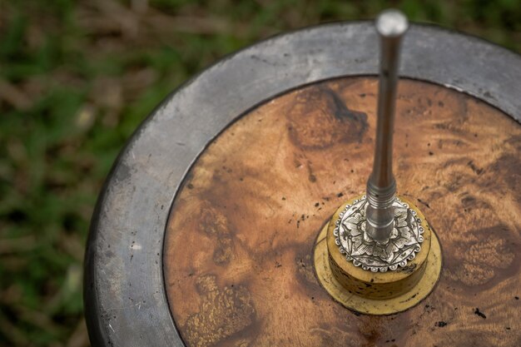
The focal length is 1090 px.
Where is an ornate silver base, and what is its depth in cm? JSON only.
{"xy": [373, 248], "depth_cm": 43.1}
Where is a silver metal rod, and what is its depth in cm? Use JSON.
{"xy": [384, 128], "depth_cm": 38.6}
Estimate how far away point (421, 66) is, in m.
0.504
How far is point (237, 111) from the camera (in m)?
0.500
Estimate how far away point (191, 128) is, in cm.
49.5
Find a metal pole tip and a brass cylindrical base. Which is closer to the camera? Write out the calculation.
Metal pole tip: at (392, 23), depth ≈ 35.1 cm
Brass cylindrical base: at (376, 284), depth ≈ 42.9 cm
Comparison: 35.1 < 42.9
Closer: metal pole tip
